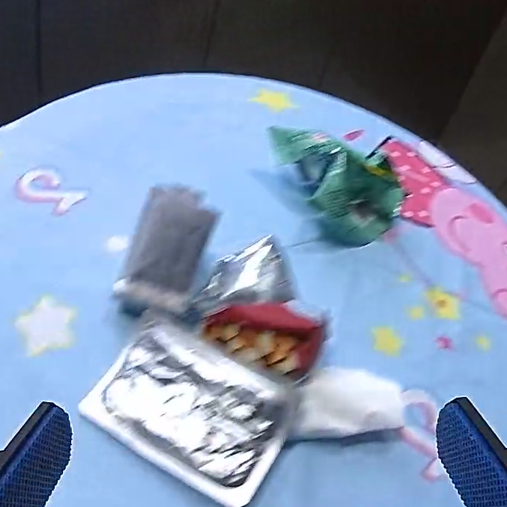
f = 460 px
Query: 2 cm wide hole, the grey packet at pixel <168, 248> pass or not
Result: No
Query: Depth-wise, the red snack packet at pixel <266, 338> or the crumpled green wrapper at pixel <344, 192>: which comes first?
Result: red snack packet
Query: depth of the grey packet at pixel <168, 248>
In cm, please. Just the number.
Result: 24
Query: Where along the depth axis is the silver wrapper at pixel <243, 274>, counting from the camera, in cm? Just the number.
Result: 24
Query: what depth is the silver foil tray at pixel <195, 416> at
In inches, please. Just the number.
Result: 9
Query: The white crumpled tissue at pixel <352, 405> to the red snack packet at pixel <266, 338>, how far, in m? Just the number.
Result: 0.06
